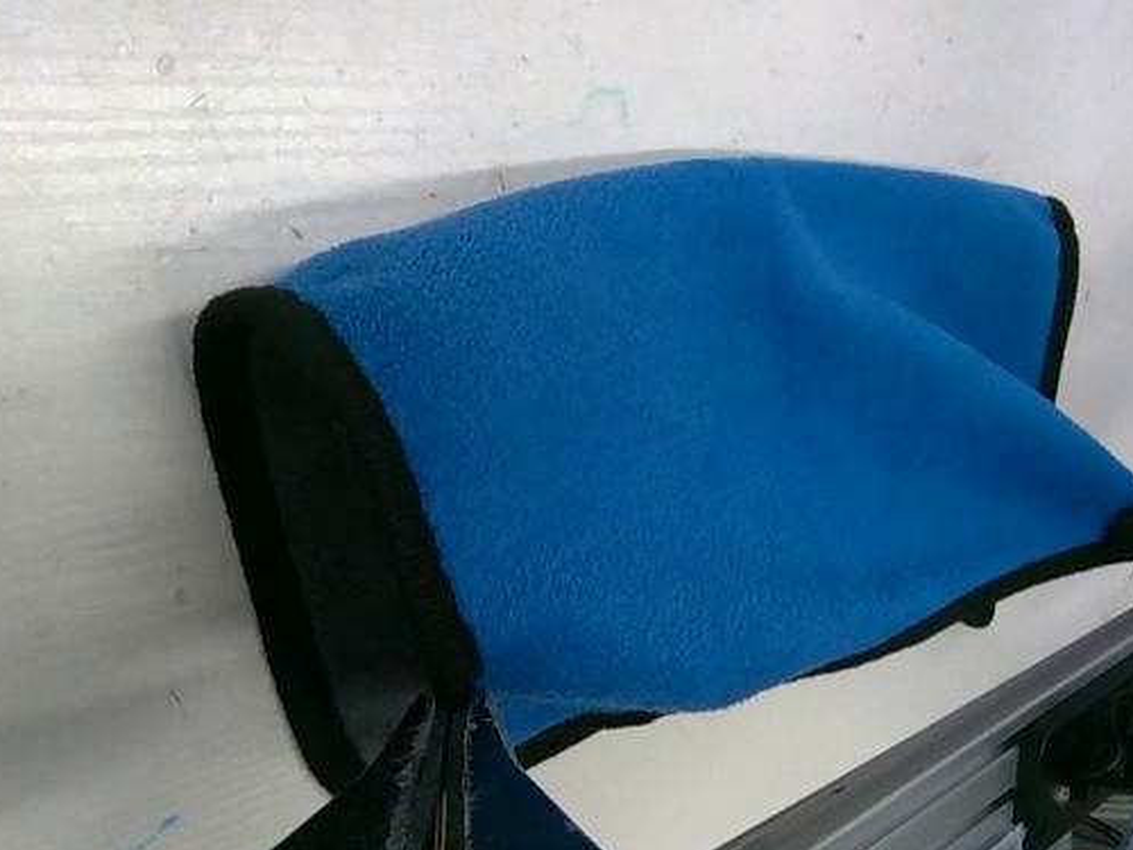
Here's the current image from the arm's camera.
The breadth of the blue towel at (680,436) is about 12 centimetres.
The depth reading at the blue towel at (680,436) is 20 centimetres.
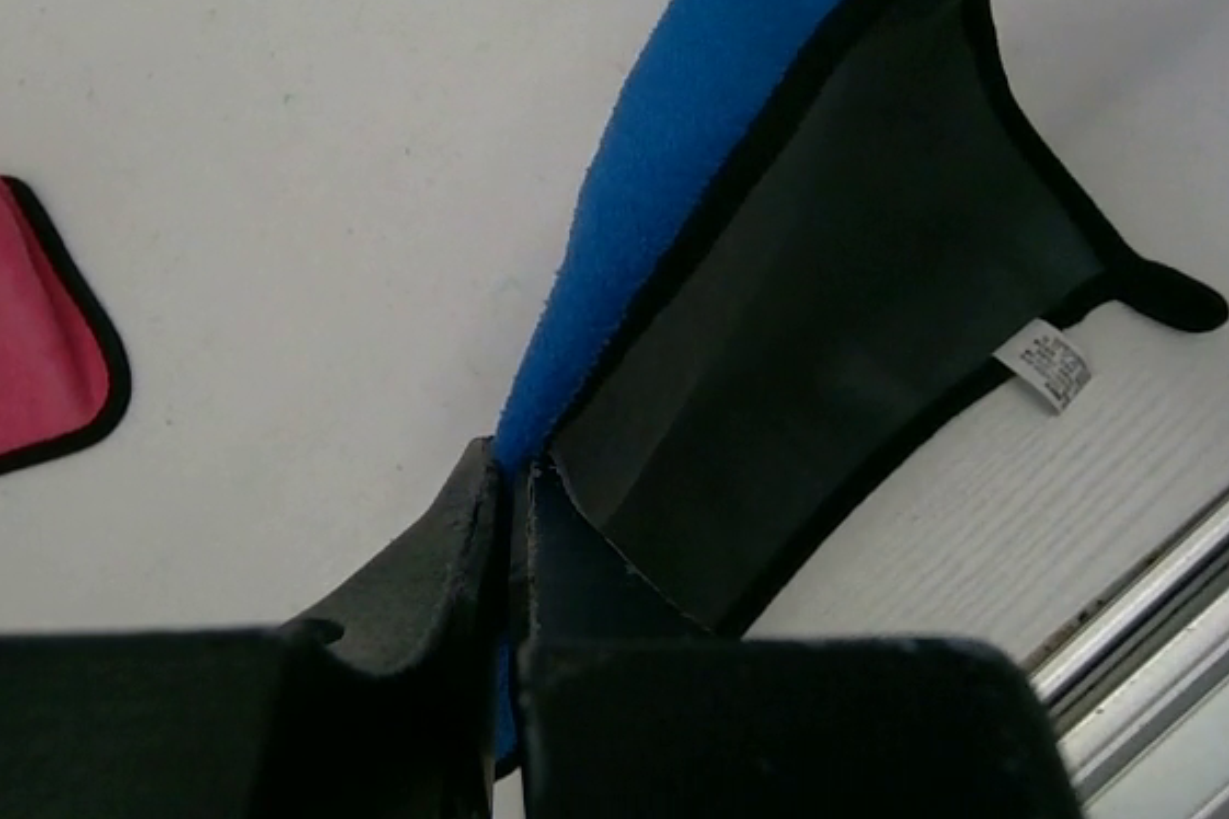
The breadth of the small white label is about 3 centimetres.
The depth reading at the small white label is 31 centimetres.
